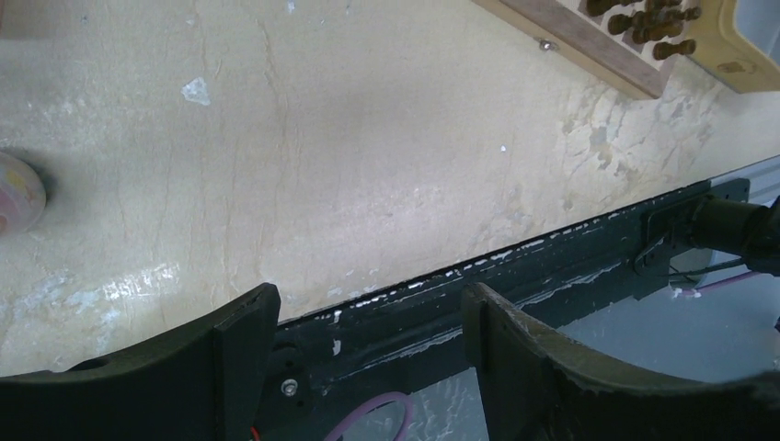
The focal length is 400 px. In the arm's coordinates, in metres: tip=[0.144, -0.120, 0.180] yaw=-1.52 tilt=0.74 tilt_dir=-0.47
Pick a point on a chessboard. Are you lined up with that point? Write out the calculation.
Chessboard: pixel (618, 57)
Spot straight below the gripper: (292, 214)
Gap right in the picture ~ 0.297 m
Gap up in the picture ~ 0.131 m
Picture right, in the arm's axes = (cos(yaw), sin(yaw)) = (cos(-1.52), sin(-1.52)) = (0.051, -0.999)
Picture up, in the arm's axes = (-sin(yaw), cos(yaw)) = (0.999, 0.051)
Move = gap right * picture right + gap up * picture up = 0.297 * (0.051, -0.999) + 0.131 * (0.999, 0.051) = (0.146, -0.290) m
New position = tip + move = (0.144, -0.120) + (0.146, -0.290) = (0.290, -0.410) m
Distance to move = sqrt(0.146**2 + (-0.290)**2) = 0.325 m
Lined up (within 0.02 m)? 0.325 >= 0.02, so no
